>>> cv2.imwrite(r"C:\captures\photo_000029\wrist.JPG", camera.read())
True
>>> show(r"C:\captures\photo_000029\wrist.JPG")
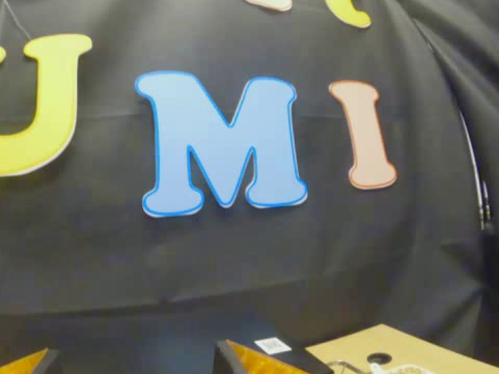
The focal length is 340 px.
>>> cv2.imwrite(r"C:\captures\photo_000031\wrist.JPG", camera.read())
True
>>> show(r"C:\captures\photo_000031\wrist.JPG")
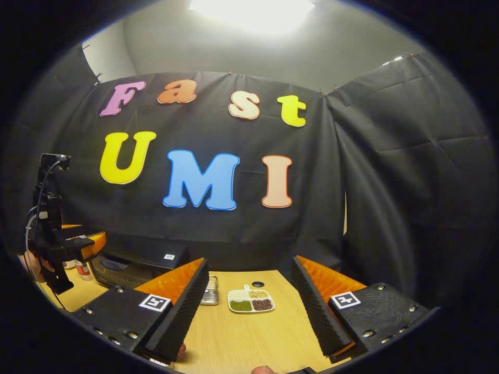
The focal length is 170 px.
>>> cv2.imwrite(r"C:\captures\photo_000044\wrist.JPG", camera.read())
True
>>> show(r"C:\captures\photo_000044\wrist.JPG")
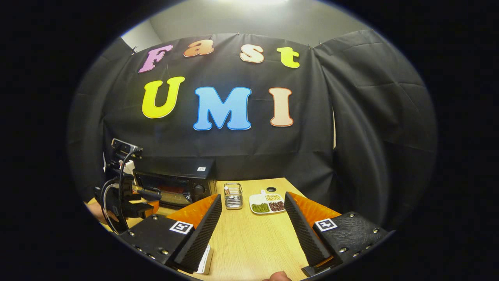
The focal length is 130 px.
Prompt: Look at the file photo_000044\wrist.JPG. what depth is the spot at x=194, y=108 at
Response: Somewhere near 0.659 metres.

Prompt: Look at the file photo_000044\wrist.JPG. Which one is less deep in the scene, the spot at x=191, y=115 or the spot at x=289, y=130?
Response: The spot at x=191, y=115 sits closer.

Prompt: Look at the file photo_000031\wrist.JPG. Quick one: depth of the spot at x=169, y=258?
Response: About 0.413 metres.

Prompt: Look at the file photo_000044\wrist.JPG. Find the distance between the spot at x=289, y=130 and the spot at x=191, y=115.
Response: It comes to 0.608 metres.

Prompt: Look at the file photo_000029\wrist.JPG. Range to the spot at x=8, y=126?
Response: About 0.500 metres.

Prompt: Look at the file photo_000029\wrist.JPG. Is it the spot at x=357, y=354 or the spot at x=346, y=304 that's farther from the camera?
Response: That would be the spot at x=346, y=304.

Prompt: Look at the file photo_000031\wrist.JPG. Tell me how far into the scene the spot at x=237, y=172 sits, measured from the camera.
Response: Somewhere near 0.772 metres.

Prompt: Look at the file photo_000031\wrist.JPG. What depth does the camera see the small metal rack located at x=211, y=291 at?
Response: Around 0.436 metres.

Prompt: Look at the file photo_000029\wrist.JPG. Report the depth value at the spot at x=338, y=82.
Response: About 0.847 metres.

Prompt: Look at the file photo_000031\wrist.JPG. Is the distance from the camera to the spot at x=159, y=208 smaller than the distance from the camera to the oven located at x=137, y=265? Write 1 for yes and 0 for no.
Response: 0

